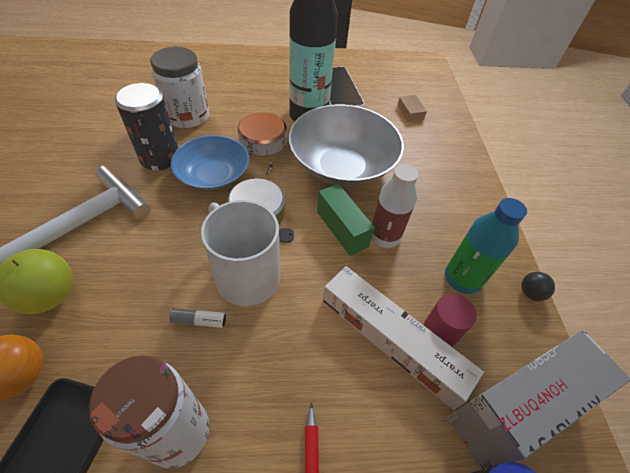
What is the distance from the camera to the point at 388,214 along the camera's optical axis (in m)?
0.512

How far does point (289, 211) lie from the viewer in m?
0.600

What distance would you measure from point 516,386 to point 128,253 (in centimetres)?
49.8

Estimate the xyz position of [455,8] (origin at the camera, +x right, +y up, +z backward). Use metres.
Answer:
(0.827, 1.341, -2.267)

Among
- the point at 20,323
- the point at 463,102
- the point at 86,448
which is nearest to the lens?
the point at 86,448

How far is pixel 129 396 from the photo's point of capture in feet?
0.946

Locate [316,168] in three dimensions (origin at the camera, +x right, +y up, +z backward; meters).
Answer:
(0.002, 0.115, -0.652)

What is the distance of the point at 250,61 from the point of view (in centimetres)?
85.1

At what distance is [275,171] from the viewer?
651mm

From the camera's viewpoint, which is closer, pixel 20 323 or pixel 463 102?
pixel 20 323

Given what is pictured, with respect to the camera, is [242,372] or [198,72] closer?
[242,372]

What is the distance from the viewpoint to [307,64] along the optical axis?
63.0cm

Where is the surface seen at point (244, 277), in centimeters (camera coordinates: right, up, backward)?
(-8.1, -4.7, -44.2)

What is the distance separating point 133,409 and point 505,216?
398 millimetres

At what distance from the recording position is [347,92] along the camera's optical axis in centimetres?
78.6

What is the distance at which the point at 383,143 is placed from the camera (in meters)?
0.666

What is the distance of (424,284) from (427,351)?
120mm

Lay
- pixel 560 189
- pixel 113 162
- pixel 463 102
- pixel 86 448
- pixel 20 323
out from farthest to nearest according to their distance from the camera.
1. pixel 560 189
2. pixel 463 102
3. pixel 113 162
4. pixel 20 323
5. pixel 86 448

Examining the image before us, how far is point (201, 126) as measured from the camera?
0.710 m

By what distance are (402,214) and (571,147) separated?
162.7 centimetres

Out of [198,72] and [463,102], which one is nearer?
[198,72]

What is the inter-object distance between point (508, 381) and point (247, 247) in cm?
35.0

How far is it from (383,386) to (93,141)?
617 mm
